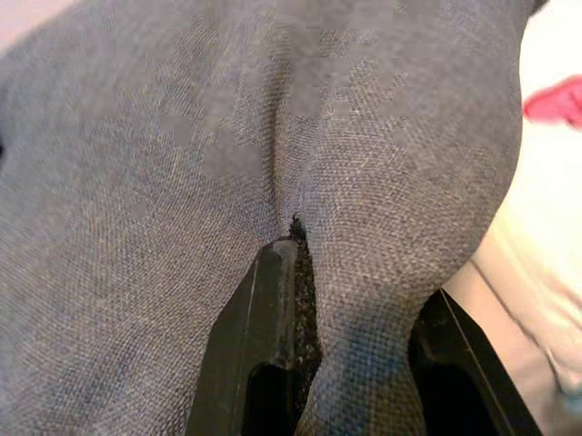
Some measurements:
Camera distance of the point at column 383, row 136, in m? 0.077
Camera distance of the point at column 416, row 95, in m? 0.080
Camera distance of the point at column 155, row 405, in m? 0.070
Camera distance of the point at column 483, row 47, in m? 0.097
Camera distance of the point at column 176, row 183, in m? 0.103
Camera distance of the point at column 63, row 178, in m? 0.101
